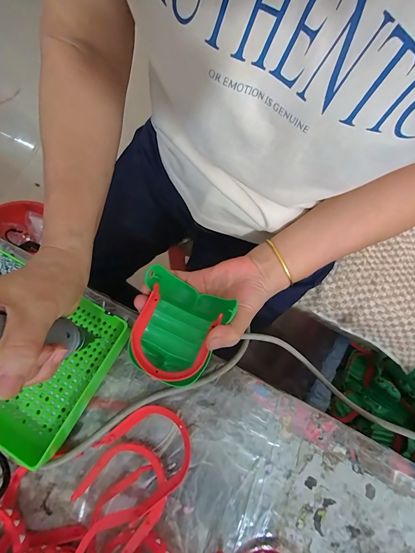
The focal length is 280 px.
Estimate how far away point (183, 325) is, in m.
0.253
